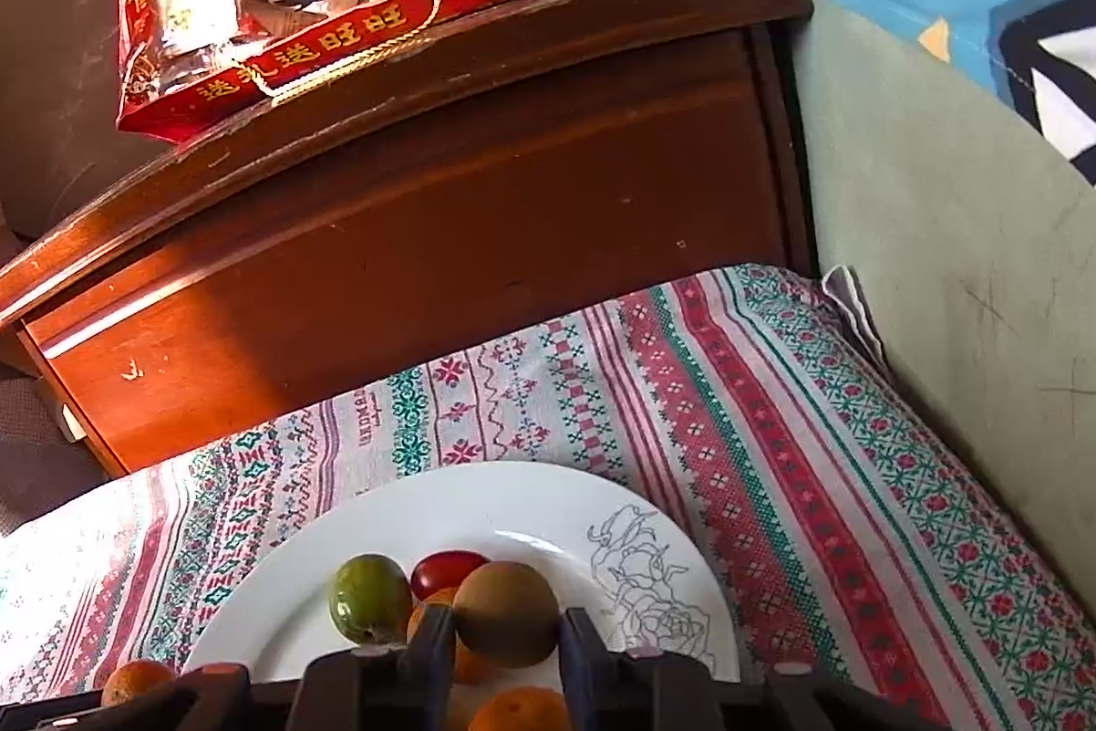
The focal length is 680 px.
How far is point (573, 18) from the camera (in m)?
0.238
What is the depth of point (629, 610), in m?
0.209
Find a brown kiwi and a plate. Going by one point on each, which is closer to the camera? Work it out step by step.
Brown kiwi: pixel (507, 610), depth: about 13.4 cm
Plate: pixel (476, 506), depth: about 26.5 cm
Compare the depths: 13.4 < 26.5
Closer to the camera: brown kiwi
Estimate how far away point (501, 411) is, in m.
0.316
